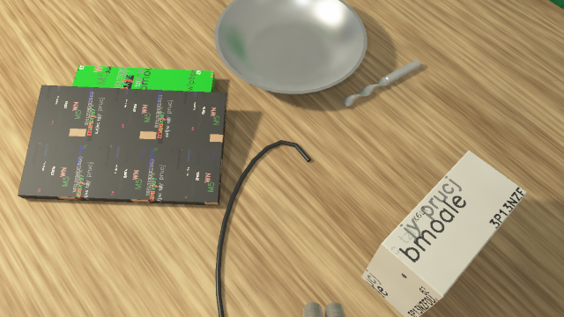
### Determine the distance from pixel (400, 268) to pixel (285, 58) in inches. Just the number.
8.9

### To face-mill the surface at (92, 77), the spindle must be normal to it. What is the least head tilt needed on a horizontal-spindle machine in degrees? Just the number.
90

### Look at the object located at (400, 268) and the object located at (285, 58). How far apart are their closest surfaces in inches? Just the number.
4.5

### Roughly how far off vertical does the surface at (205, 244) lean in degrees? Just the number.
90

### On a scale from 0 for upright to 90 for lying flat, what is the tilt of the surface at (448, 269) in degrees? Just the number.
90

